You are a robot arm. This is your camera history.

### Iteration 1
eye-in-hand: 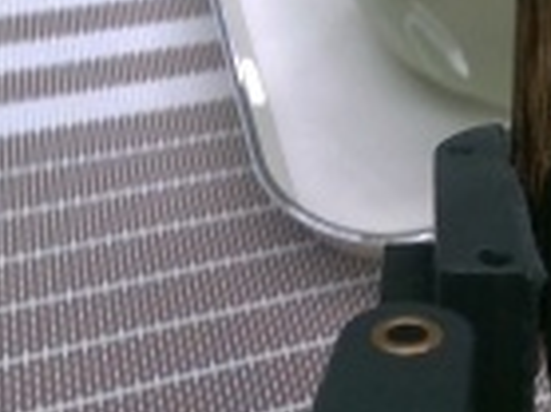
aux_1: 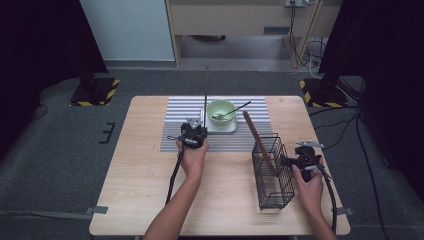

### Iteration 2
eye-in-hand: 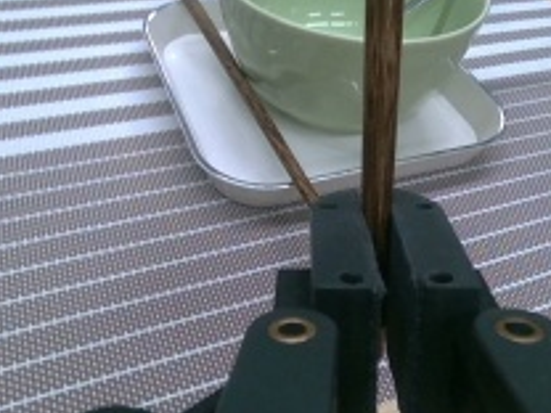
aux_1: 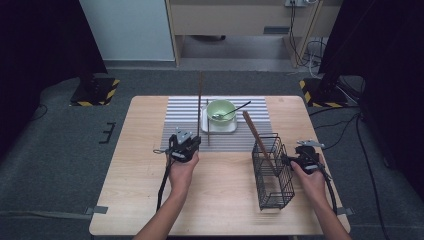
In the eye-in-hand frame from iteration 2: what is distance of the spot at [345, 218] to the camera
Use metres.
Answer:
Looks like 0.097m.
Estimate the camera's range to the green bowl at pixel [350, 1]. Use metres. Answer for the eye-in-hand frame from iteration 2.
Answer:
That's 0.302m.
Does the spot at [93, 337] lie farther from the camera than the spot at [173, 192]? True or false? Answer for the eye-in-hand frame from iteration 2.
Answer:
False
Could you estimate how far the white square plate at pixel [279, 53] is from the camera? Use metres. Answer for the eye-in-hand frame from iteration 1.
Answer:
0.239m.
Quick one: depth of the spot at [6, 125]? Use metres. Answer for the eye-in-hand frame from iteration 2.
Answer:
I'd say 0.263m.
